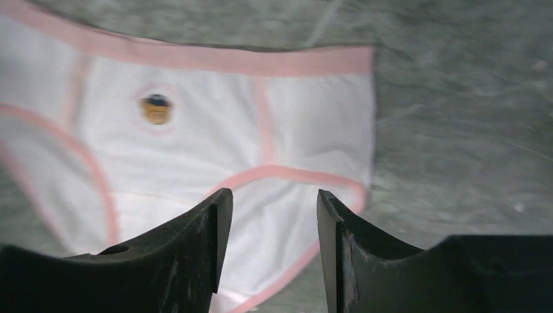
A string stretched from the point at 21,70 to the point at 40,221 would measure 0.129 m.
A string stretched from the point at 292,120 to the point at 423,117 would measure 0.088 m.
A string stretched from the point at 300,67 to the point at 142,145 would measure 0.135 m.
For the point at 292,120 versus the point at 40,221, the deeper object is the point at 40,221.
In this image, the depth of the point at 423,117 is roughly 0.197 m.
Between the point at 300,67 and the point at 21,70, the one lying at greater depth is the point at 21,70.
The point at 231,168 sits 0.229 m from the camera.
In camera coordinates, the point at 142,145 has a depth of 0.237 m.
